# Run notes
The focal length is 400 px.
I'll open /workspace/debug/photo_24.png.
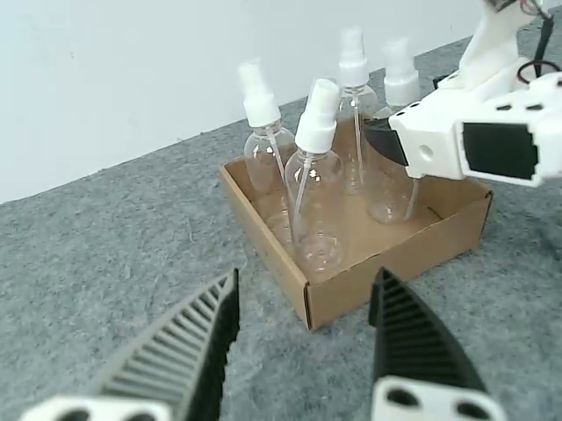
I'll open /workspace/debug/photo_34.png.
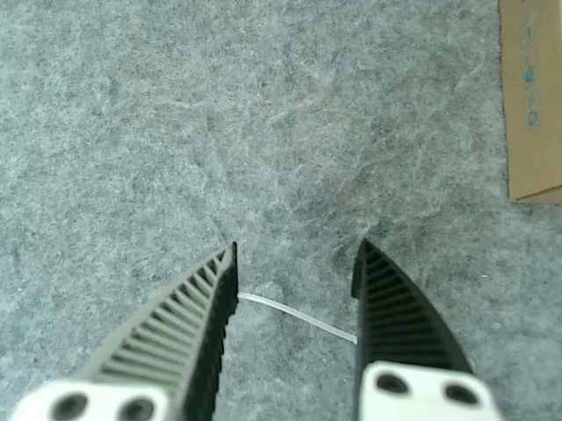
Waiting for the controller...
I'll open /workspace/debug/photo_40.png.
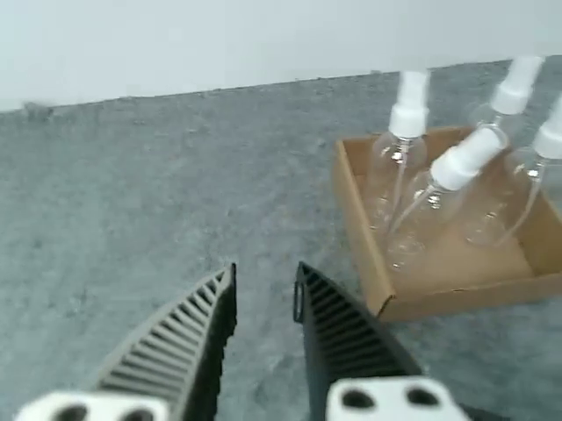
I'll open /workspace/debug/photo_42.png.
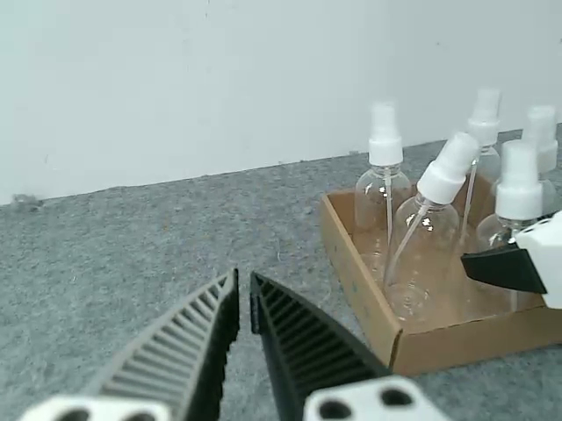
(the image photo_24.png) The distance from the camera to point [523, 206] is 28 centimeters.
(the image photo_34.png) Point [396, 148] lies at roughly 21 centimeters from the camera.
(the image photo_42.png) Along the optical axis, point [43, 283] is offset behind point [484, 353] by 9 centimeters.
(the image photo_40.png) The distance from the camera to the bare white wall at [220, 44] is 42 centimeters.
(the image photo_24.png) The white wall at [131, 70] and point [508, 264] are 38 centimeters apart.
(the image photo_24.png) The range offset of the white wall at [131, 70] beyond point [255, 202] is 7 centimeters.
